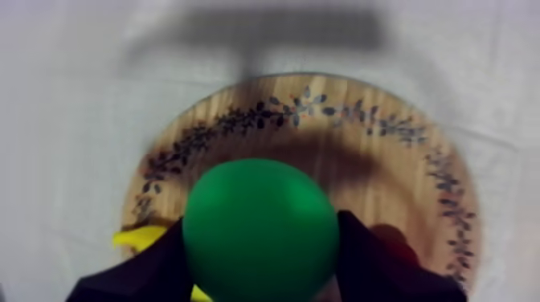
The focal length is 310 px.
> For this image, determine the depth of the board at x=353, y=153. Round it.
Around 22 centimeters.
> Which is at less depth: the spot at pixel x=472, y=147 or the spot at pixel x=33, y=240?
The spot at pixel x=472, y=147.
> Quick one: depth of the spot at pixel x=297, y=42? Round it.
Around 22 centimeters.
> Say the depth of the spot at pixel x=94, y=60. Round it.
Around 23 centimeters.
